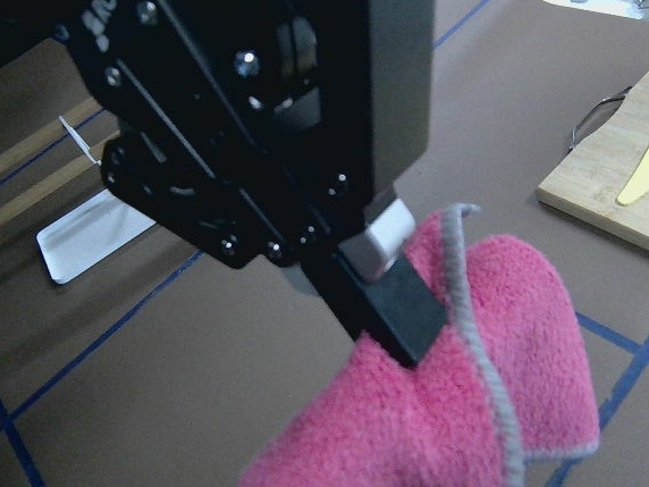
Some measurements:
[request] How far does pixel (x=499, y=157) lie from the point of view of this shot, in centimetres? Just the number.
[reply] 54.7
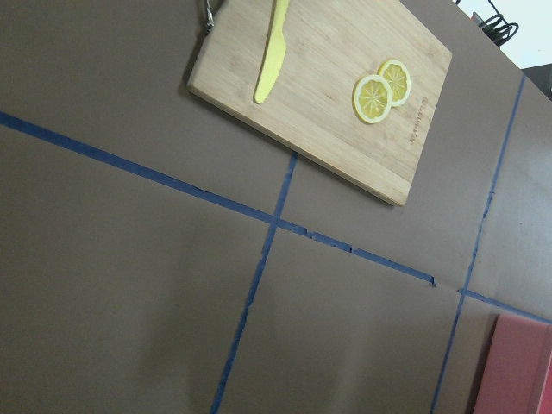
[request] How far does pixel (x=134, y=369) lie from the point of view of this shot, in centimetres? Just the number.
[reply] 40.1
